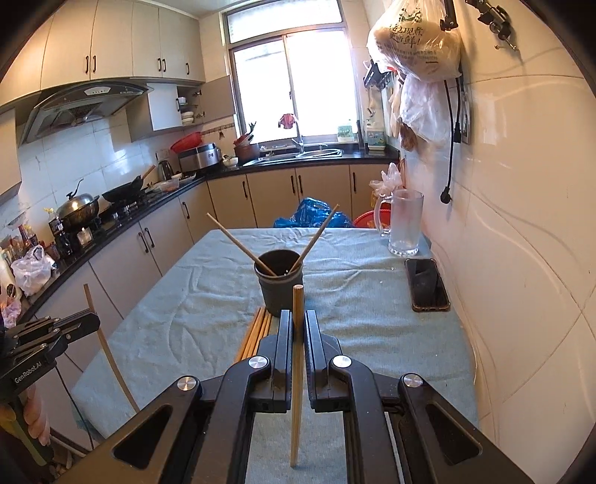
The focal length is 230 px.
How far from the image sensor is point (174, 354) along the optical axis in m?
0.350

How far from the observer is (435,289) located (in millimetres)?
394

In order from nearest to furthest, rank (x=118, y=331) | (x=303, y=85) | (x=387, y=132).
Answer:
(x=118, y=331), (x=387, y=132), (x=303, y=85)

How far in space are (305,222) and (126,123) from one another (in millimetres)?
1704

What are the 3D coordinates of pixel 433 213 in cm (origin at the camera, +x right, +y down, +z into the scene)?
(55.2, -17.5, 77.5)

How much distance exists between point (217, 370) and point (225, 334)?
78 mm

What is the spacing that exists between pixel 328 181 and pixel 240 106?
49.59 inches

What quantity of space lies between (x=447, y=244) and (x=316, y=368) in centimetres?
77.6

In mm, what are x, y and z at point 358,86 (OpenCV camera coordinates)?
(538, -1432, 1469)

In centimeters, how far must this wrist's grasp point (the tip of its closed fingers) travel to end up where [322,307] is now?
30.2

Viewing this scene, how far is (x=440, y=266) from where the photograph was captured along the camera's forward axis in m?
0.712

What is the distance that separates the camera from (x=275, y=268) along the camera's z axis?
1.364 ft

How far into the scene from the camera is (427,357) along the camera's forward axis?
28.7cm

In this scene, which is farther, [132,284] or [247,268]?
[132,284]

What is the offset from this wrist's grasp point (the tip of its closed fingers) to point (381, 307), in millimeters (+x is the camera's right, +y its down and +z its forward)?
(163, 57, 268)

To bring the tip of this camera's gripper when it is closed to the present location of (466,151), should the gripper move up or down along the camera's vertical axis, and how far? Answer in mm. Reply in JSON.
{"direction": "up", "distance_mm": 322}

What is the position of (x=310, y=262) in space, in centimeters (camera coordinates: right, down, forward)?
(3.9, 1.2, 54.9)

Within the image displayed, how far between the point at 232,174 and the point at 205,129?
33.30 inches

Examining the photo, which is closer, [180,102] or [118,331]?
[118,331]

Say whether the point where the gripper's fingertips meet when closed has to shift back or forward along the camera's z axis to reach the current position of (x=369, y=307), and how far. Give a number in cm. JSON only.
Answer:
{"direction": "forward", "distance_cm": 27.3}

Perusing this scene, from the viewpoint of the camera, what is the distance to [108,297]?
849 mm

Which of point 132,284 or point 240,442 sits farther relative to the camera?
point 132,284

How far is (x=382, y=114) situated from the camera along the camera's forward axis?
1432 mm

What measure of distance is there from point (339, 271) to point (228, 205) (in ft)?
4.791

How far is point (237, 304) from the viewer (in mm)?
452

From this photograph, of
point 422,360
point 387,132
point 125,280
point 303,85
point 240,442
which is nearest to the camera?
point 240,442

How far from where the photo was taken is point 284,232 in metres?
0.703
